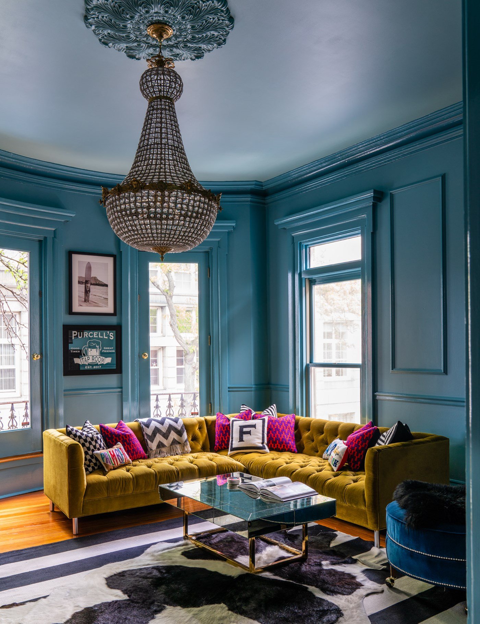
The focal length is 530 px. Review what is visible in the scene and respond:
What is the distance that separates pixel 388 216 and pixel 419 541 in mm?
2850

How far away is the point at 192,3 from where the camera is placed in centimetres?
275

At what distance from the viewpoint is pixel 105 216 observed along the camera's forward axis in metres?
5.73

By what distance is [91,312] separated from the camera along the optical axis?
5609 millimetres

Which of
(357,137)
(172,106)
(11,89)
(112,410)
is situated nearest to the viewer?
(172,106)

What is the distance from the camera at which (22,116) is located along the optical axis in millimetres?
4176

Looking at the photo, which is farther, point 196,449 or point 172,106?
point 196,449

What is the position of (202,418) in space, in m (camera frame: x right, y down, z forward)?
(-0.38, 1.06, 5.28)

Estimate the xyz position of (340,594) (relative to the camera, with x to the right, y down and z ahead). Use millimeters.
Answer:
(539, 1511, 2818)

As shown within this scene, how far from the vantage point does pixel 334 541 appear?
361 centimetres

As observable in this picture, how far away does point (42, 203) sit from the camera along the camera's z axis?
538 cm

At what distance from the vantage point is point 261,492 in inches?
134

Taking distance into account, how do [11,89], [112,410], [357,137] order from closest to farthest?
[11,89], [357,137], [112,410]

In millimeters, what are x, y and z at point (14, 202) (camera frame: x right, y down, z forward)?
(-2148, -1046, 5020)

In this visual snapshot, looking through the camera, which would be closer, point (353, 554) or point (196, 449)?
point (353, 554)

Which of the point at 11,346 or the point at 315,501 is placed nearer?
the point at 315,501

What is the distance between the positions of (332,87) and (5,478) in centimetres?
444

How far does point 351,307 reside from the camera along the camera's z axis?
5137mm

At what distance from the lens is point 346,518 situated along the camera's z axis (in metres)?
3.76

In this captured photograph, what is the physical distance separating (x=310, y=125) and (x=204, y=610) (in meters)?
3.65

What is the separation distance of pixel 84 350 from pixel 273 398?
2.17 meters

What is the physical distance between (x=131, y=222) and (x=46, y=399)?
3.04 metres

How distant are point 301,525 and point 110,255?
11.4ft
